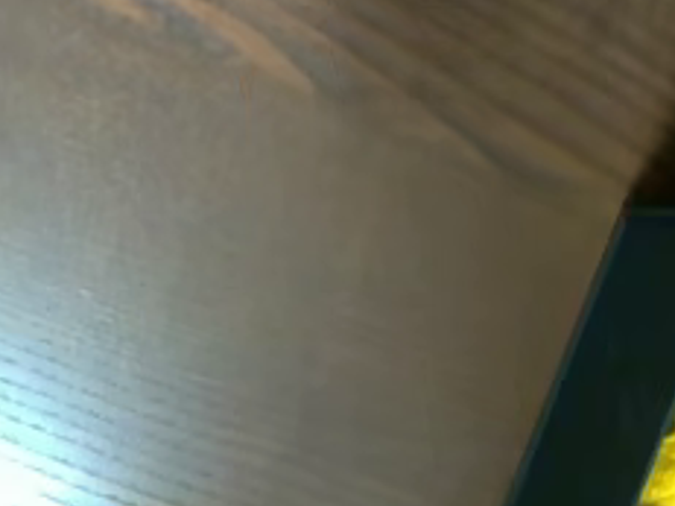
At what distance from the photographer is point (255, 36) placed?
0.35 meters

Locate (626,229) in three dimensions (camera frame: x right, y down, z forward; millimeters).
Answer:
(118, -9, 375)

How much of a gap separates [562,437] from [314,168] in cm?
14.0

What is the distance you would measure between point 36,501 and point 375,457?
4.90 inches

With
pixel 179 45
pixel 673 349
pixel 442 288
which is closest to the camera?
pixel 673 349

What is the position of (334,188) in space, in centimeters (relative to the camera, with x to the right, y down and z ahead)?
(0.0, -2.4, 36.1)

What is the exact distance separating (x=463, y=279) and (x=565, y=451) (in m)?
0.08

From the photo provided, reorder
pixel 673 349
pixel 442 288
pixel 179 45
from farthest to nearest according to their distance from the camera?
1. pixel 442 288
2. pixel 179 45
3. pixel 673 349

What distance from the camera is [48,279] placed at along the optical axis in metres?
0.34

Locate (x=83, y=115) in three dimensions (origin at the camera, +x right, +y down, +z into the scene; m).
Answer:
(-0.088, -0.048, 0.343)

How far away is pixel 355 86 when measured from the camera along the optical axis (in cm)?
35.9

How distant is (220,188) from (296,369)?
74 millimetres

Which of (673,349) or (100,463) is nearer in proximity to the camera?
(673,349)

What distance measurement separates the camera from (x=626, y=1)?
375 mm

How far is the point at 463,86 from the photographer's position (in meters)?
0.37

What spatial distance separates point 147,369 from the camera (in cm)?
35.4

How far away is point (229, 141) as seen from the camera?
1.156 ft

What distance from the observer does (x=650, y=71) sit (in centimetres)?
38.0

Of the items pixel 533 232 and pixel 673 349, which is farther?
pixel 533 232

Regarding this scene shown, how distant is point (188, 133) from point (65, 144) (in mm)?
42

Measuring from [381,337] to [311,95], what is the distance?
0.315 ft

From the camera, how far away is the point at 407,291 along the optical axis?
36.9 centimetres
